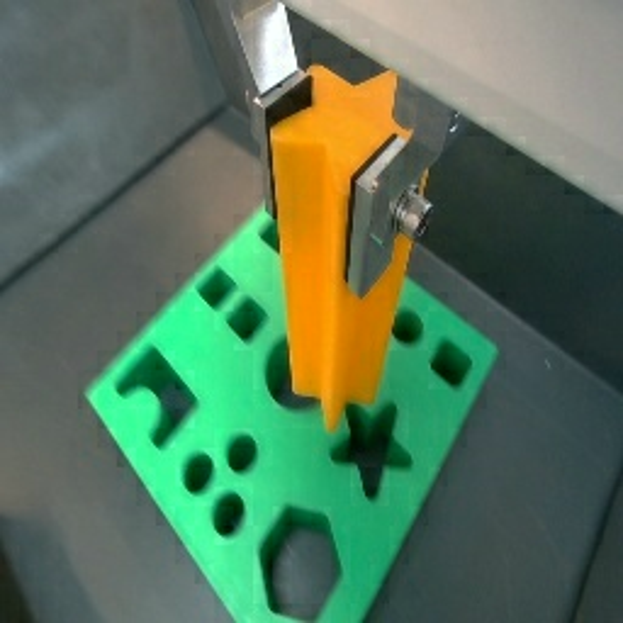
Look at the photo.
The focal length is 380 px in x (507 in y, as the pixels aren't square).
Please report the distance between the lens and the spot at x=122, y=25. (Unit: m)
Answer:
0.462 m
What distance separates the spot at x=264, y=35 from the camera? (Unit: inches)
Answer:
4.6 in
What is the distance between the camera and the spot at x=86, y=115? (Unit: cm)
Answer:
44.7 cm
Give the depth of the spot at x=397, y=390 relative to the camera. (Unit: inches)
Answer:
11.1 in
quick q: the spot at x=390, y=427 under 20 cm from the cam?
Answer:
no
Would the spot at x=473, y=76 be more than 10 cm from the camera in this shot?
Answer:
no
